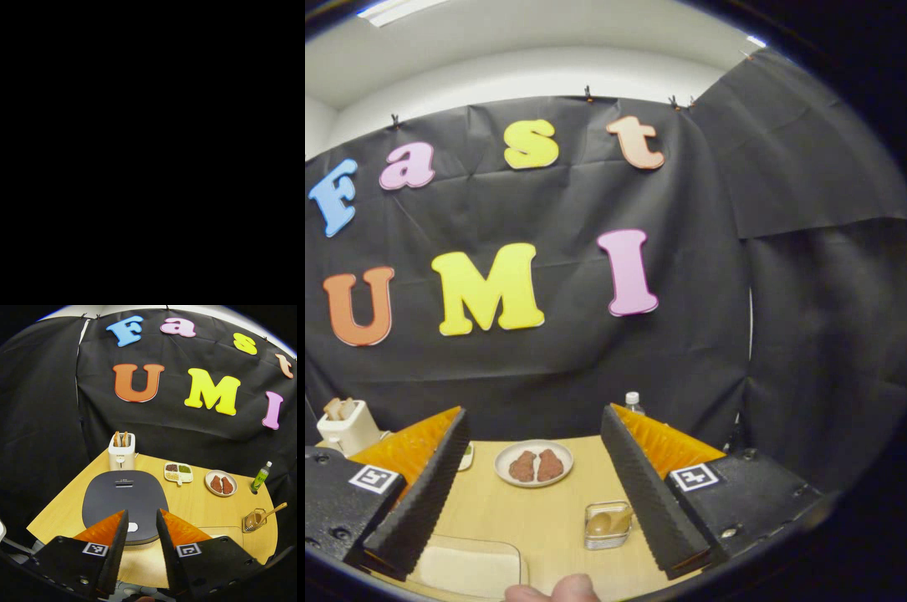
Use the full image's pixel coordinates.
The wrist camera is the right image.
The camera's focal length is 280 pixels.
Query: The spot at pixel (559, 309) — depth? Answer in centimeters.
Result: 82.8 cm.
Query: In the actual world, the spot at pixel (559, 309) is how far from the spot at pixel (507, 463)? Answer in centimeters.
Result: 53.7 cm.
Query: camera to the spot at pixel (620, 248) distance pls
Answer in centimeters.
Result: 86.9 cm.
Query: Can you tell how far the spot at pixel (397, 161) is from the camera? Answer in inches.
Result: 25.2 in.
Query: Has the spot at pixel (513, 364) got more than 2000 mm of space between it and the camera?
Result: Nope.
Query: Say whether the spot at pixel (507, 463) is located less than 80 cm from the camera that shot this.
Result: Yep.
